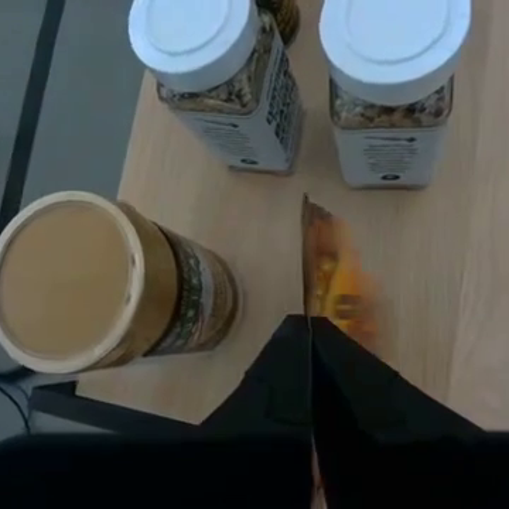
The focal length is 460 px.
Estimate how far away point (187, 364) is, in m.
0.232
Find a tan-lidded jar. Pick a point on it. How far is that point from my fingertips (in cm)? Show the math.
Where the fingertips would meet: pixel (317, 340), depth ≈ 11.0 cm
Tan-lidded jar: pixel (109, 291), depth ≈ 13.7 cm
Ahead = object depth - fingertip depth = 13.7 - 11.0 = 2.7 cm
Right of the fingertips ≈ -6.0 cm
Down from the fingertips ≈ -0.9 cm
Straight-line distance = sqrt(ahead^2 + right^2 + down^2) = sqrt(2.7^2 + (-6.0)^2 + (-0.9)^2) = 6.6 cm
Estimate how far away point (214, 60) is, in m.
0.144
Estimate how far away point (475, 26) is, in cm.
23.0
